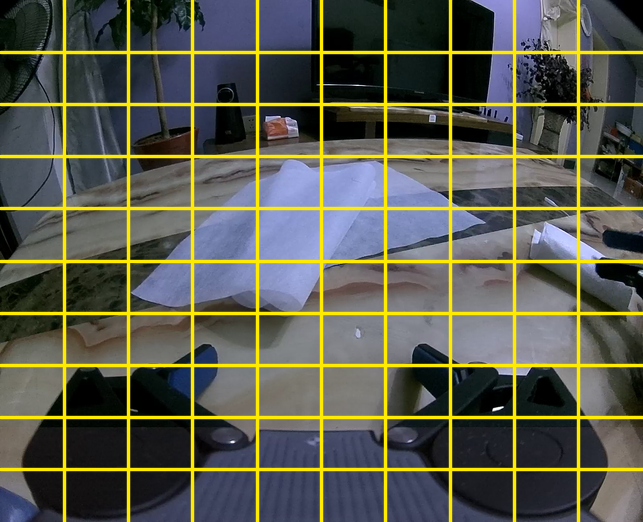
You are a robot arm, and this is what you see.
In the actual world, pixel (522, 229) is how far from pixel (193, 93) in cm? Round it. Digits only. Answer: 136
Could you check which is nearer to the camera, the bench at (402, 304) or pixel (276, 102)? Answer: bench at (402, 304)
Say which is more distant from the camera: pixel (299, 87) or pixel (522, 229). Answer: pixel (299, 87)
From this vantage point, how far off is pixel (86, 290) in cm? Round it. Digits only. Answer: 20
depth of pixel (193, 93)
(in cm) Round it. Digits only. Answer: 107
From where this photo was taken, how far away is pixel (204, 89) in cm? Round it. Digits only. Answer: 108
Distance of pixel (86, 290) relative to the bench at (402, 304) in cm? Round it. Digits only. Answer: 25
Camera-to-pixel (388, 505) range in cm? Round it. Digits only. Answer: 4
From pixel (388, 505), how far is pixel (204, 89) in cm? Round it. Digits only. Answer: 147
